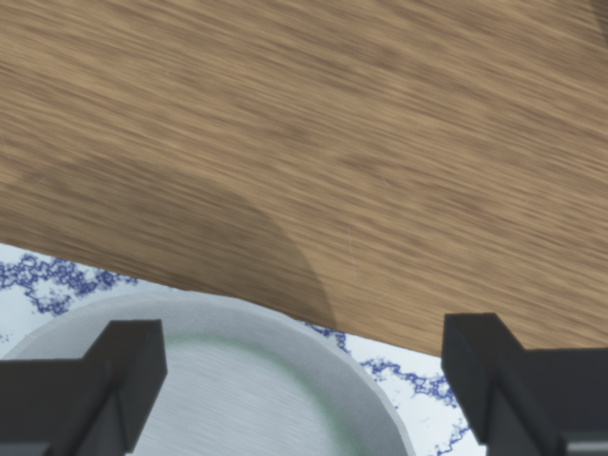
need distance the surface at x=440, y=200 to the surface at x=254, y=325
Answer:
Roughly 9.3 cm
Depth to the surface at x=254, y=325, please.
Answer:
Roughly 19.5 cm
From the surface at x=135, y=188, how far is the surface at x=515, y=79?
Answer:
Roughly 16.0 cm
Give the range difference of the surface at x=135, y=188 relative to the surface at x=26, y=341.
Answer:
Roughly 2.8 cm
Compute the depth of the surface at x=515, y=79 in camera coordinates.
Answer:
Roughly 18.5 cm
